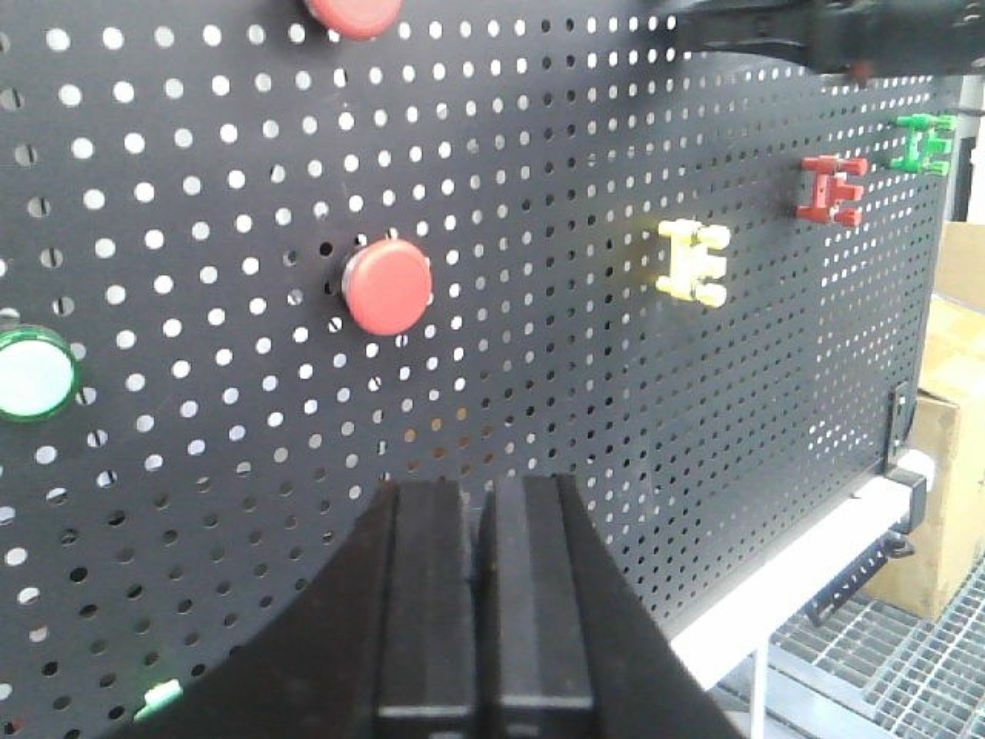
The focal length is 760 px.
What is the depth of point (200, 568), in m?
0.299
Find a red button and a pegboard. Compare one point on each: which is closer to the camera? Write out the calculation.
Red button: at (388, 276), depth: about 29.8 cm
Pegboard: at (203, 154), depth: about 26.7 cm
Comparison: 26.7 < 29.8
Closer to the camera: pegboard
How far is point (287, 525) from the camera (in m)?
0.321
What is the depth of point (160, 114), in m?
0.255
